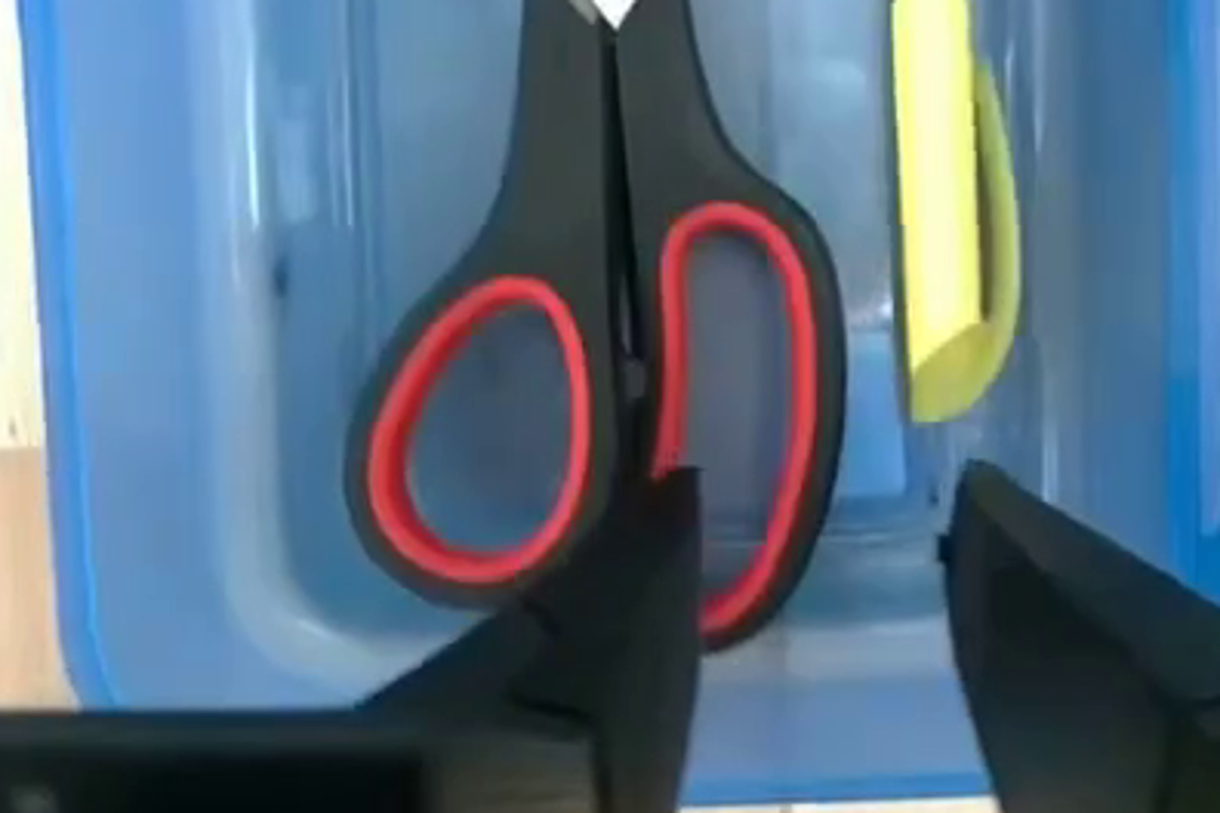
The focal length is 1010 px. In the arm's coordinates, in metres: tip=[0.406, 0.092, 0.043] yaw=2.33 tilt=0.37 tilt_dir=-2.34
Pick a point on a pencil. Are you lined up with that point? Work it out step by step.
Pencil: at (944, 121)
Where the gripper would land: (807, 471)
Gap right in the image ≈ 0.019 m
Gap up in the image ≈ 0.051 m
Image right, in the arm's axes = (cos(yaw), sin(yaw)) = (cos(2.33), sin(2.33)) = (-0.688, 0.725)
Image up, in the arm's axes = (-sin(yaw), cos(yaw)) = (-0.725, -0.688)
Move = gap right * image right + gap up * image up = 0.019 * (-0.688, 0.725) + 0.051 * (-0.725, -0.688) = (-0.050, -0.021) m
Goal = tip + move = (0.406, 0.092) + (-0.050, -0.021) = (0.356, 0.071) m
Length of the move = sqrt((-0.050)^2 + (-0.021)^2) = 0.054 m
Lined up (within 0.02 m)? 0.054 >= 0.02, so no
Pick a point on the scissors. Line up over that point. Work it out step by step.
Scissors: at (605, 368)
Where the gripper would land: (807, 471)
Gap right in the image ≈ -0.028 m
Gap up in the image ≈ 0.016 m
Image right, in the arm's axes = (cos(yaw), sin(yaw)) = (cos(2.33), sin(2.33)) = (-0.688, 0.725)
Image up, in the arm's axes = (-sin(yaw), cos(yaw)) = (-0.725, -0.688)
Move = gap right * image right + gap up * image up = -0.028 * (-0.688, 0.725) + 0.016 * (-0.725, -0.688) = (0.008, -0.031) m
Goal = tip + move = (0.406, 0.092) + (0.008, -0.031) = (0.414, 0.061) m
Length of the move = sqrt(0.008^2 + (-0.031)^2) = 0.032 m
Lined up before the move (within 0.02 m)? 0.032 >= 0.02, so no
